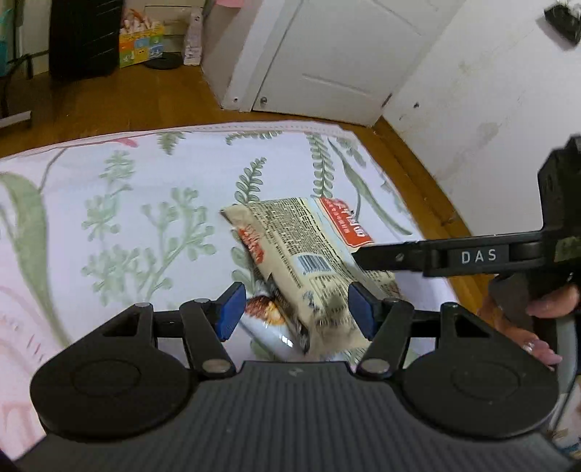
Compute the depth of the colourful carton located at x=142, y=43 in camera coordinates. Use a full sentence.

From the lens, the colourful carton located at x=142, y=43 is about 39.9 inches away.

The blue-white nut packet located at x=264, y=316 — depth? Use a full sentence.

From the look of it, the blue-white nut packet located at x=264, y=316 is 7.9 inches from the camera.

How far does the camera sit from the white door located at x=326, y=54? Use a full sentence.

Measured from the camera, the white door located at x=326, y=54 is 41.8 inches away.

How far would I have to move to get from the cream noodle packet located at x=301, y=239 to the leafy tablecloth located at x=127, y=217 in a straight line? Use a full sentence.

Measured point to point, the cream noodle packet located at x=301, y=239 and the leafy tablecloth located at x=127, y=217 are 6.4 inches apart.

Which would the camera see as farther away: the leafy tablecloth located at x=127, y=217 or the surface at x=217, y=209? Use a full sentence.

As for the leafy tablecloth located at x=127, y=217 and the surface at x=217, y=209, the farther away is the surface at x=217, y=209.

